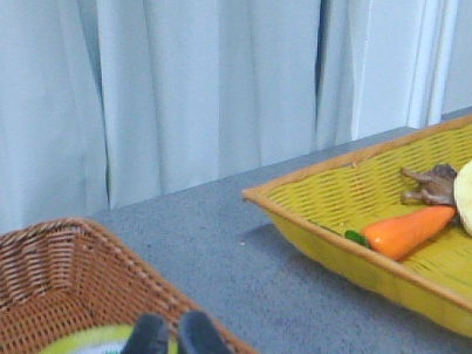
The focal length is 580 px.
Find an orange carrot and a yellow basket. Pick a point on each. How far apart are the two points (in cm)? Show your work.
Orange carrot: at (391, 236), depth ≈ 52.8 cm
Yellow basket: at (471, 306), depth ≈ 39.3 cm
Difference in the image plane ≈ 4.3 cm
Depth difference = 52.8 - 39.3 = 13.5 cm
Distance = √(difference in the image plane² + depth difference²) = √(4.3² + 13.5²) = 14.2 cm
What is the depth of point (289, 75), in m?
0.79
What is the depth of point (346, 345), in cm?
45.9
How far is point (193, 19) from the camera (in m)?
0.68
